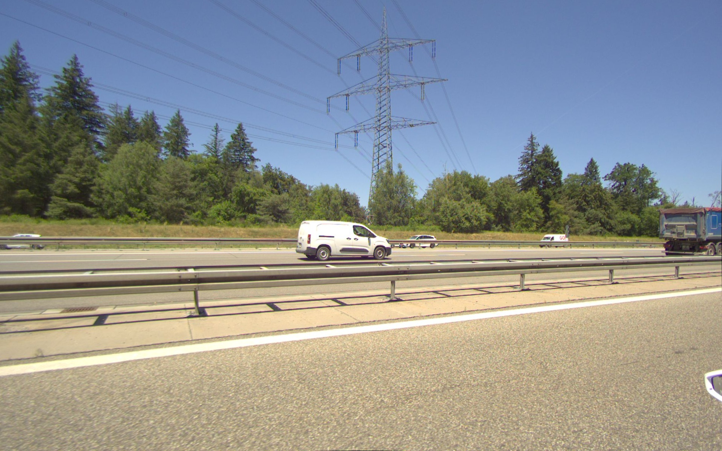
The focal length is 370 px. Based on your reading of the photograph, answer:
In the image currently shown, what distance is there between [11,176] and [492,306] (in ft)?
241

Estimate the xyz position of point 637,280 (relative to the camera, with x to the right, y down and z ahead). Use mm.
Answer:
(8422, 1549, 11397)

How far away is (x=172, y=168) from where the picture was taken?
65342 mm

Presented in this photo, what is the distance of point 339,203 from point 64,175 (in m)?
46.7

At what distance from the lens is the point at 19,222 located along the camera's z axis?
45.9m

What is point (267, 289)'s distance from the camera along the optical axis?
8.54 metres

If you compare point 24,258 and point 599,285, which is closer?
point 599,285

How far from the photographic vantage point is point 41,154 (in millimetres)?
58697

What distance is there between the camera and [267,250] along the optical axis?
15841 mm

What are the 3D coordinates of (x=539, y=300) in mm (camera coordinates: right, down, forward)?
(3747, 1479, 7904)

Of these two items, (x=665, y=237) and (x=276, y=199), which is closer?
(x=665, y=237)

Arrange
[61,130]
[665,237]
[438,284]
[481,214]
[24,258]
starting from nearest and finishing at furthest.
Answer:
[438,284], [24,258], [665,237], [61,130], [481,214]

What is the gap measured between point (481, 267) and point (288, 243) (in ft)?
31.9

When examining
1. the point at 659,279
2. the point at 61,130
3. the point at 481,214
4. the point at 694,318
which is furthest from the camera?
the point at 481,214

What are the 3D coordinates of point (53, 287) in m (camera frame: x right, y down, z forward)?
(-4.20, 0.77, 5.00)

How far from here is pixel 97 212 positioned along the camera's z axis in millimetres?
56875

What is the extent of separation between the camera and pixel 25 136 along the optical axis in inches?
2252

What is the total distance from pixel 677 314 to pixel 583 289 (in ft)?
8.23

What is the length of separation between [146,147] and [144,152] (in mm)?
952

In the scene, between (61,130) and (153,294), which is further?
(61,130)

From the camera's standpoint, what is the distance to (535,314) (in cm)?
672

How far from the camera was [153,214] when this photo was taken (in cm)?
6598

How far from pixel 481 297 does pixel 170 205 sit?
63.8 meters
